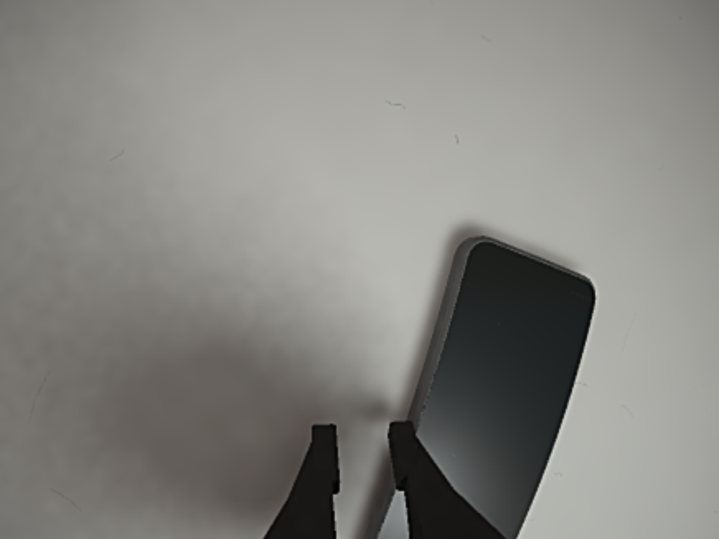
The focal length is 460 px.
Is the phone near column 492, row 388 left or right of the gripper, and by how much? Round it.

With respect to the gripper tips, the lateral displacement of the phone near column 492, row 388 is 2 in to the right.

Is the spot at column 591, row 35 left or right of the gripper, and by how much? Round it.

With respect to the gripper tips, the lateral displacement of the spot at column 591, row 35 is 5 in to the right.

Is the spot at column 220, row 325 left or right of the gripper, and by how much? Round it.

With respect to the gripper tips, the lateral displacement of the spot at column 220, row 325 is 2 in to the left.

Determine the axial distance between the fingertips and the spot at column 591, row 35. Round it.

Ignoring sideways offset, the spot at column 591, row 35 is ahead of the fingertips along the tool axis by 4 in.

